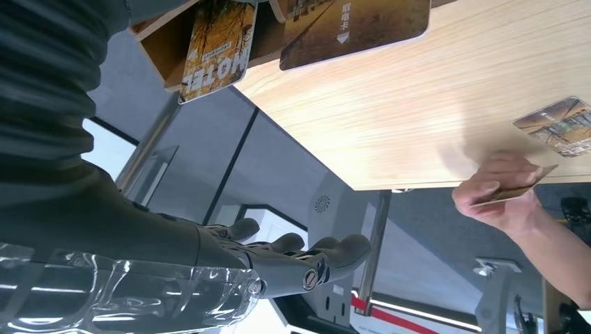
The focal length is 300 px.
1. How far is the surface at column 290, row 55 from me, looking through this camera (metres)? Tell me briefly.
0.12 m, roughly.
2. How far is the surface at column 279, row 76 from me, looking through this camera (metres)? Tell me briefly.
0.35 m, roughly.
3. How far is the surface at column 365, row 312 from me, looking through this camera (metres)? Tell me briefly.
1.75 m, roughly.
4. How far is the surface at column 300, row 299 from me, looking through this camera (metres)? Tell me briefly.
1.22 m, roughly.
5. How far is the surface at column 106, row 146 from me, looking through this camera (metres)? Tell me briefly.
2.65 m, roughly.
